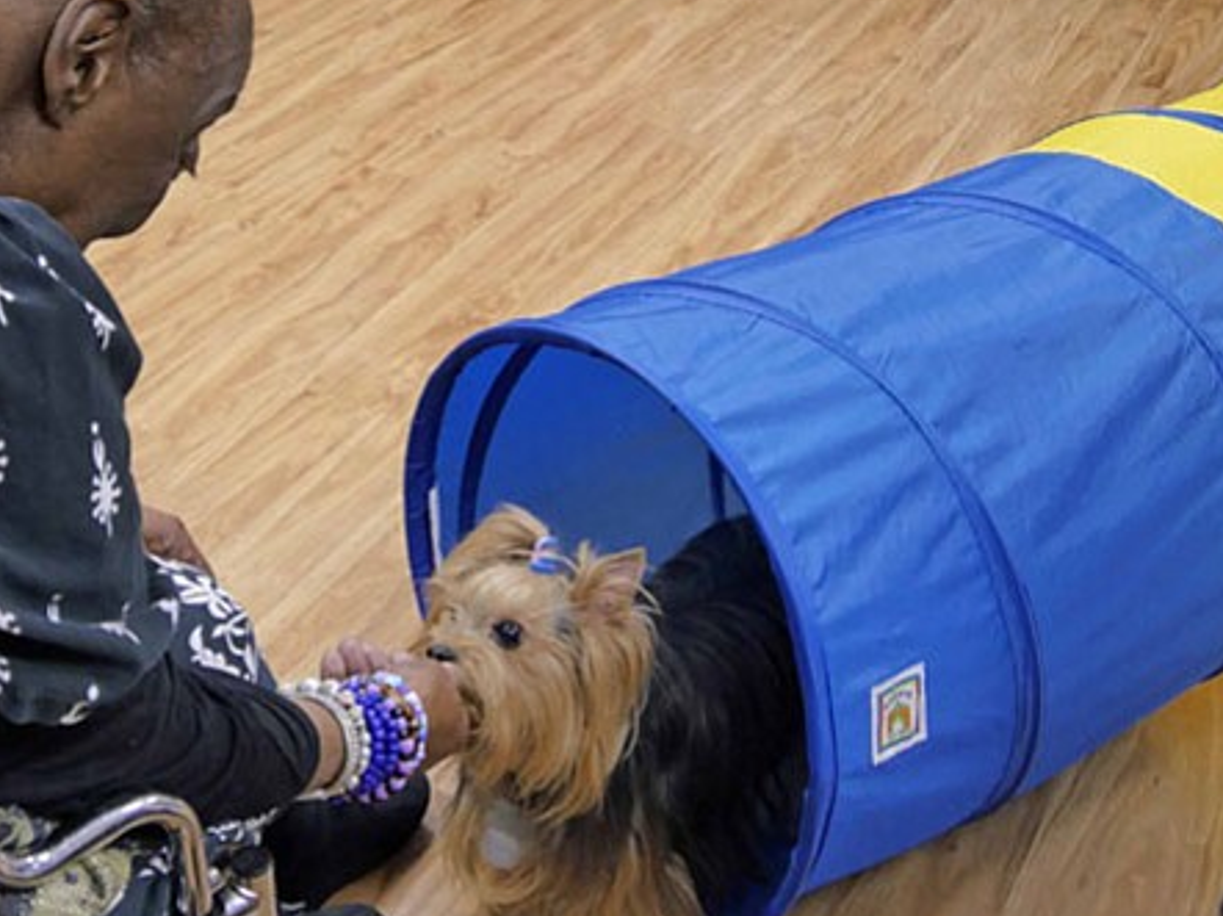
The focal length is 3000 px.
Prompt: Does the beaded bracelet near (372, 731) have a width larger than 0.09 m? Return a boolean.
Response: False

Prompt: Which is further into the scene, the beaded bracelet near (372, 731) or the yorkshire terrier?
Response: The yorkshire terrier

